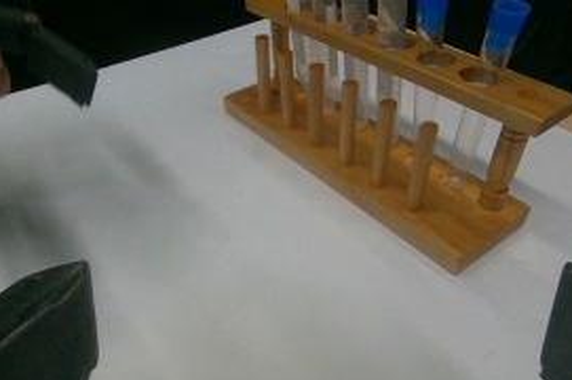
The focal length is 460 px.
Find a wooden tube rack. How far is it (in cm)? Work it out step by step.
Position in the image: (454, 222)
Opposite edges: (353, 202), (415, 43)
Apparent span = √((415 − 353)² + (202 − 43)²) = 171 px
Actual span ≈ 10.1 cm
Distance = focal length × actual span ÷ apparent span = 460 × 10.1 ÷ 171 = 27.2 cm
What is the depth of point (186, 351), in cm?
23.2
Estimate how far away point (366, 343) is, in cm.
23.2
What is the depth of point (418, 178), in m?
0.257
